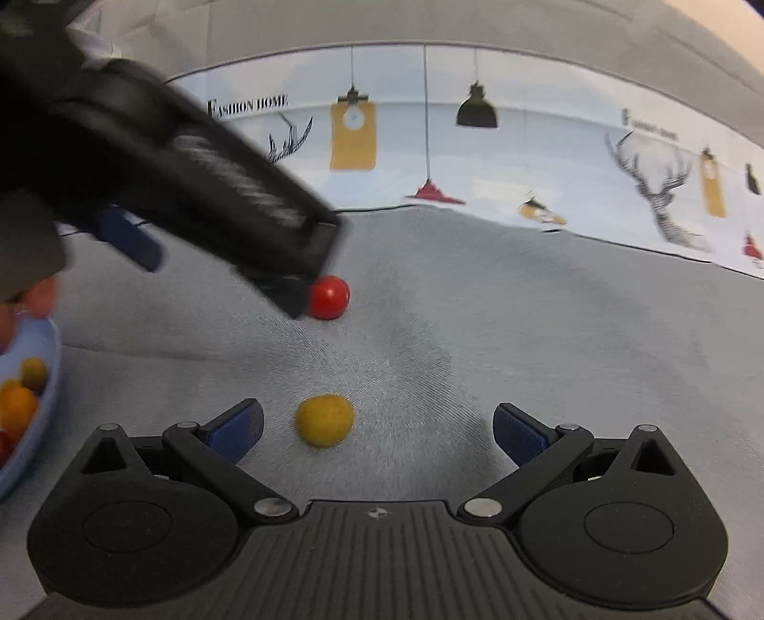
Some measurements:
### With the red fruit at <328, 297> as the destination, does the yellow fruit at <325, 420> travel closer to the camera or farther from the camera?
farther

### width of the yellow fruit at <325, 420> less than 0.01 m? (Y/N)
N

### Ignoring horizontal offset, is the yellow fruit at <325, 420> down or up from the red fruit at <328, 297> in the frame?
down

